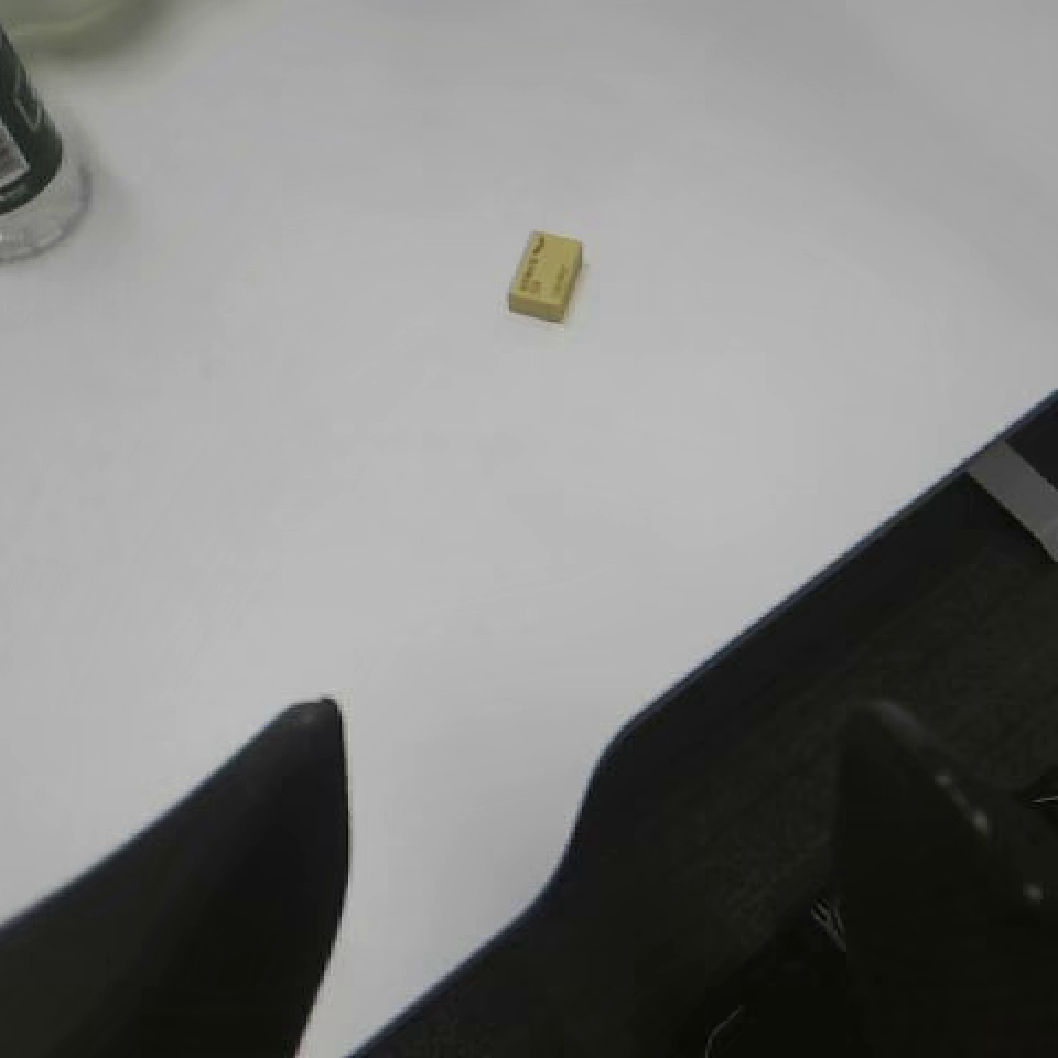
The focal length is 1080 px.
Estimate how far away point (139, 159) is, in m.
0.438
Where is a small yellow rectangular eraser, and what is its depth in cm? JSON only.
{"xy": [552, 263], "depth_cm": 40.4}
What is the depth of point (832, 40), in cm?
48.1
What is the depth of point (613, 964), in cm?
94.9
